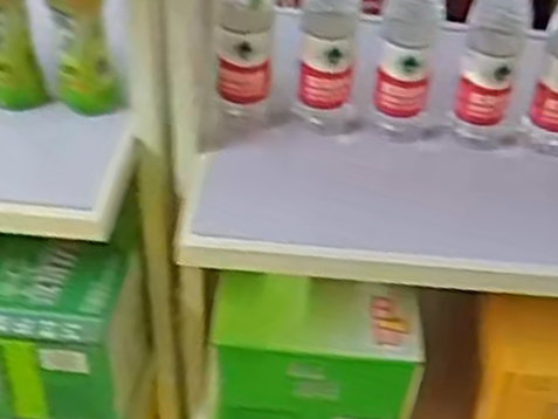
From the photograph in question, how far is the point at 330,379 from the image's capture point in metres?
1.069

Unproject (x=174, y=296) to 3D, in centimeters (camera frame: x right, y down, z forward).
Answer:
(-13.9, 11.8, 122.7)

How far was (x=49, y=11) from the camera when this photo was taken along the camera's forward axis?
0.984m

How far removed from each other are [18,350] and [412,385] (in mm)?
466

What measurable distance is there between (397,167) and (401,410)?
296 mm

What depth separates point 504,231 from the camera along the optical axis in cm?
114.7

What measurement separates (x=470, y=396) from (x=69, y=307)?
49.2 cm

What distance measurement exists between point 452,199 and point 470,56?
0.627 ft

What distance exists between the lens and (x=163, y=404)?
132.5 cm

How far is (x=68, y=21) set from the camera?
1006 mm

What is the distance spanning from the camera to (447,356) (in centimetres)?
105.9

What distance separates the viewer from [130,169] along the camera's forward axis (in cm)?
104.4

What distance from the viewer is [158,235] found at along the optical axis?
1144 mm

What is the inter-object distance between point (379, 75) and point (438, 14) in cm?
9.7

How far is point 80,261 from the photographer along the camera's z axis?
1142 millimetres

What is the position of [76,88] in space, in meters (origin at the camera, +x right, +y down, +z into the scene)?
(-0.232, -0.137, 1.073)

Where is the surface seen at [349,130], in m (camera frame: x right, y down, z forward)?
(0.084, -0.092, 1.094)

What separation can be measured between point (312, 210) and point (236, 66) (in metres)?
0.211
